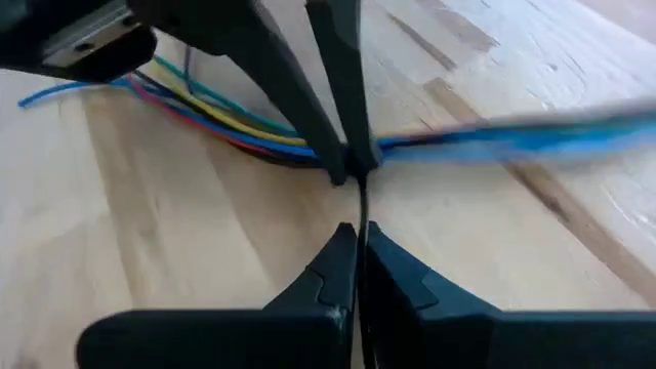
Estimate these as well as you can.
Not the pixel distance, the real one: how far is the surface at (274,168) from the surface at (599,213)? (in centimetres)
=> Straight line: 10.7 centimetres.
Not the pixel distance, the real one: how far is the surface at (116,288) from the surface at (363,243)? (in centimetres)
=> Straight line: 8.4 centimetres.
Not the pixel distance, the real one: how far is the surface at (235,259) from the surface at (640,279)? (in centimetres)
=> Straight line: 11.9 centimetres.
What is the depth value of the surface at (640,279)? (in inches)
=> About 3.6 inches from the camera.
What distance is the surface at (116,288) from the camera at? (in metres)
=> 0.110 metres.
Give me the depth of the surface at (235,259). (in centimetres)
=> I'd say 10.9 centimetres.
